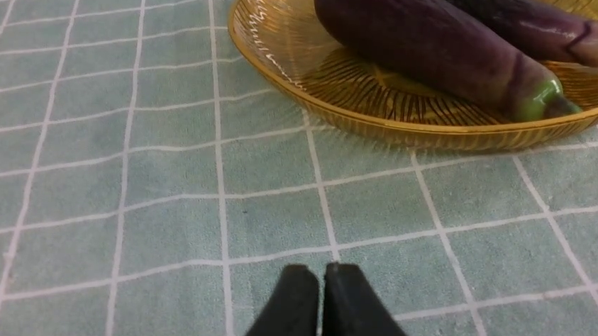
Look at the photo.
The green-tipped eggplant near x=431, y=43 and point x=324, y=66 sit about 7 centimeters from each other.
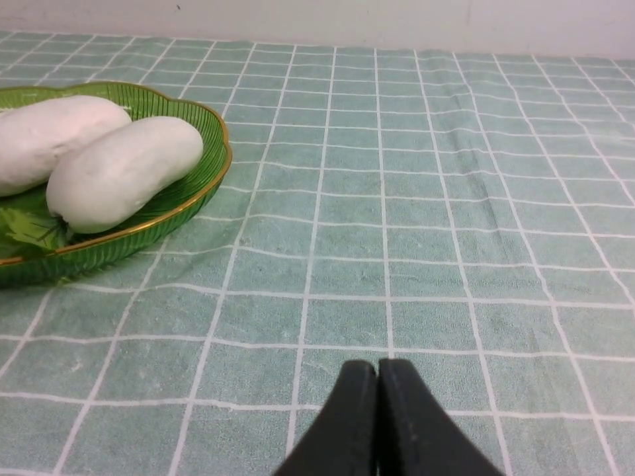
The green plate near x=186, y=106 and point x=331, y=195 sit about 14 centimeters from each other.
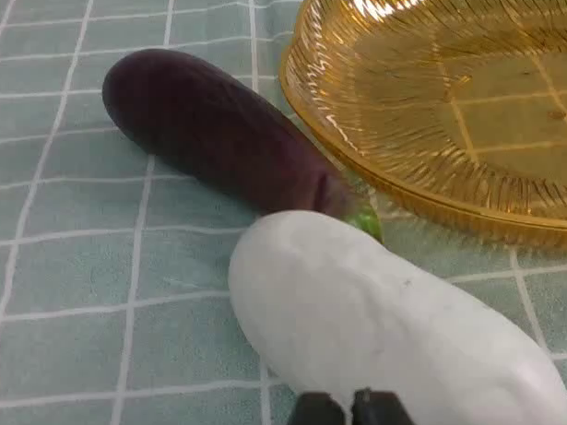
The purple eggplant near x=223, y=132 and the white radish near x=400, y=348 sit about 14 centimeters from each other.
